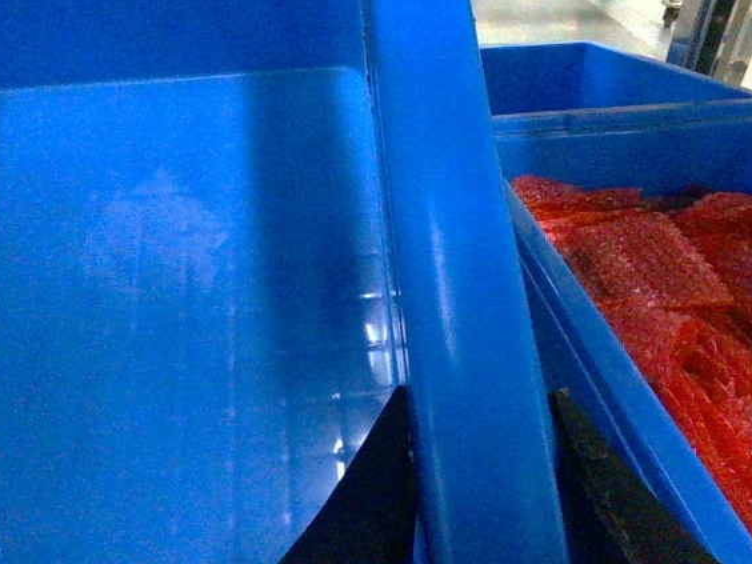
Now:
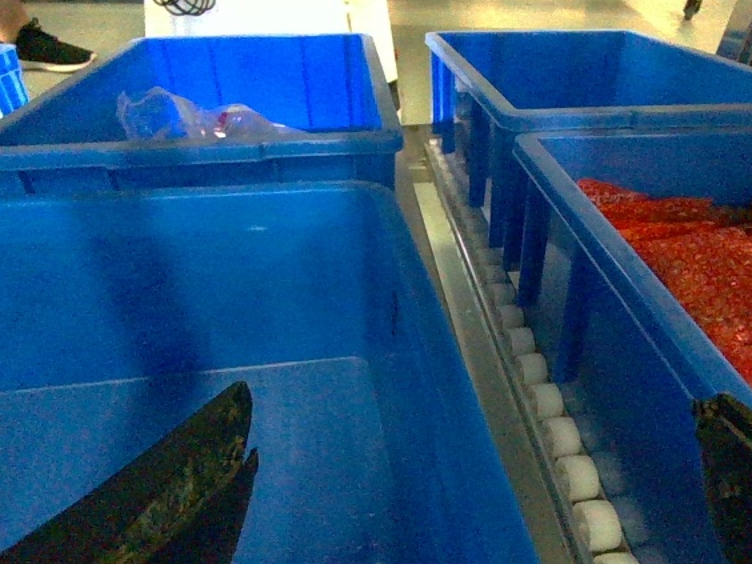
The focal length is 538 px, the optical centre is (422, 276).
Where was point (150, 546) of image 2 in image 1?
on the gripper
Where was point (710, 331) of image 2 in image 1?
[624, 301]
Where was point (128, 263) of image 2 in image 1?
hidden
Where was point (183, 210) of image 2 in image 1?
hidden
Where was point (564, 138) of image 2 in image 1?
[506, 141]
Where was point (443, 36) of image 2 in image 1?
hidden
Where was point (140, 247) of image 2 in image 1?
hidden
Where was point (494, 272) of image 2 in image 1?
hidden
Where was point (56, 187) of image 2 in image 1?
hidden
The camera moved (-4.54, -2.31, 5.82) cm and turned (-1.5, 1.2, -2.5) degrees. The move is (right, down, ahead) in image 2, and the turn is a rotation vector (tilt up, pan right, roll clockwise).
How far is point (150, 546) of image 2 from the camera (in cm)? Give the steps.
Match in image 1: it moves with the camera, so can't triangulate
Depth by eye ≈ 6.6 cm
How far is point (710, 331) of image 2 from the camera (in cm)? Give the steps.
Match in image 1: (624, 301)
Lens distortion: small
With the camera's turn undone = (624, 301) rotated by (1.5, -1.2, 2.5) degrees = (610, 295)
Parallax in x = 610 - 710 = -100 px
Pixels from centre = 610 - 422 = 188 px
Depth = (focal length · move right - pixels from centre · move ahead) / parallax = (538 · (-4.54) - 188 · 5.82) / (-100) = (-2442.52 - 1094.16) / (-100) = -3536.68 / (-100) = 35.4 cm
